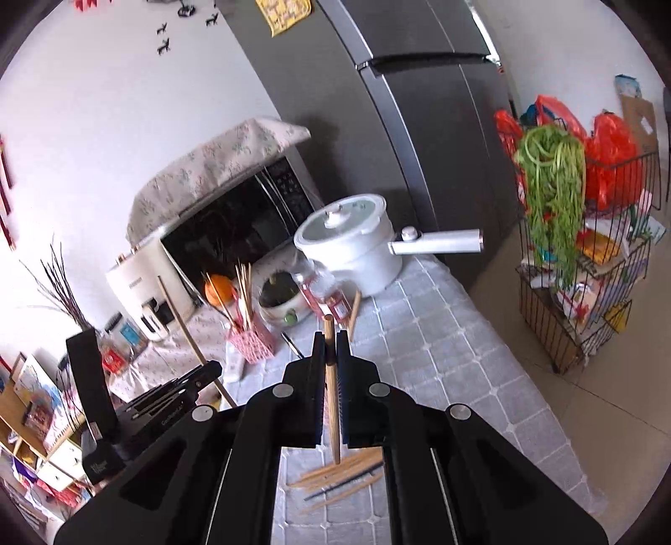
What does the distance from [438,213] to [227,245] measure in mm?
606

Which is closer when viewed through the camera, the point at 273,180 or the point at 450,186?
the point at 450,186

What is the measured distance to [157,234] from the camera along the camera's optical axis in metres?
0.594

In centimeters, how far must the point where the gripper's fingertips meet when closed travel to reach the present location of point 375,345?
39.0

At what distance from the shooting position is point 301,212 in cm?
78.8

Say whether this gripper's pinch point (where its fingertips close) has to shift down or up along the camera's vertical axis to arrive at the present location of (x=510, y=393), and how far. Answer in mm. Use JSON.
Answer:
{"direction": "down", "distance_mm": 136}

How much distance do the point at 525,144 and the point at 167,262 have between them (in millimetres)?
942

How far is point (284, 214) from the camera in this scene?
76.1 cm

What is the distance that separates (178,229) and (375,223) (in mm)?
523

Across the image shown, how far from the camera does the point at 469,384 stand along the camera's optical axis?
0.338m

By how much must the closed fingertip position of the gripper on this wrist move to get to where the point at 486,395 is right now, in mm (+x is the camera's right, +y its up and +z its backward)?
(232, -141, -178)

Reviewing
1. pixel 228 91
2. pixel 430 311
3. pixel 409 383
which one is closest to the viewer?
pixel 409 383

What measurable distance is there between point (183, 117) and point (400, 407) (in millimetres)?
1149

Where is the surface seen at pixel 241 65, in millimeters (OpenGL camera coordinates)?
(-374, 890, -766)

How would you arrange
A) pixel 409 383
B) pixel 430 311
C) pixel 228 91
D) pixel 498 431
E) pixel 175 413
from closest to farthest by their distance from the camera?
pixel 175 413, pixel 498 431, pixel 409 383, pixel 430 311, pixel 228 91

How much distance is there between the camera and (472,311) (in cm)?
44.1

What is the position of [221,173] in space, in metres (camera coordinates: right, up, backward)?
(-0.298, 0.282, -0.622)

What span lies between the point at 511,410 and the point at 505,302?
1.952 ft

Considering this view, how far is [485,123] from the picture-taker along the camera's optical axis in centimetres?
69.0

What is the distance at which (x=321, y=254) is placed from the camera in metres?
0.549

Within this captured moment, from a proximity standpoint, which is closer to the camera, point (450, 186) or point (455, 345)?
point (455, 345)

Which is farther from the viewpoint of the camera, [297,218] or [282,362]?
[297,218]

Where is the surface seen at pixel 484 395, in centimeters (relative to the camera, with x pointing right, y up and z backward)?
(23.0, -17.8, -30.7)

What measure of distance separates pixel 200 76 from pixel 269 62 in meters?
0.309

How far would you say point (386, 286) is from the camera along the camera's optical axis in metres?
0.607

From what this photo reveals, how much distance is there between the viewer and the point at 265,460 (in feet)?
0.167

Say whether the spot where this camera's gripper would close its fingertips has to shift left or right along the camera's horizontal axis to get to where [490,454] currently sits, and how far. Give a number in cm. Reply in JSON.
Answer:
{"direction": "right", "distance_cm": 4.3}
